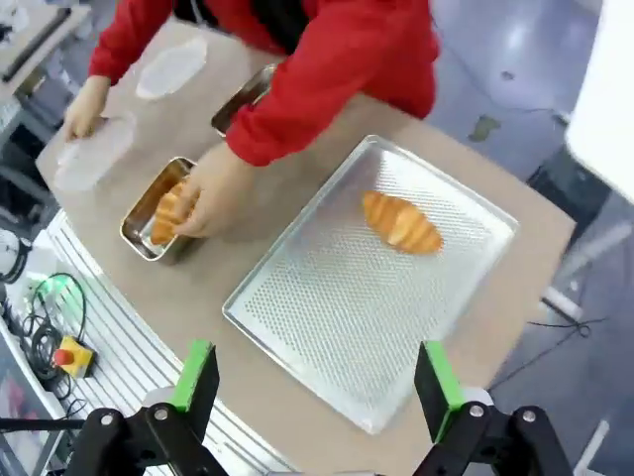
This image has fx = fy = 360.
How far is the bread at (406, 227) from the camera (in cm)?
56.8
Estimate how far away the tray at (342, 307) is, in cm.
57.6
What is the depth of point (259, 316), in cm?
55.4
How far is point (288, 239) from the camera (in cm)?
59.1
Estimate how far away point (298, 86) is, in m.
0.41
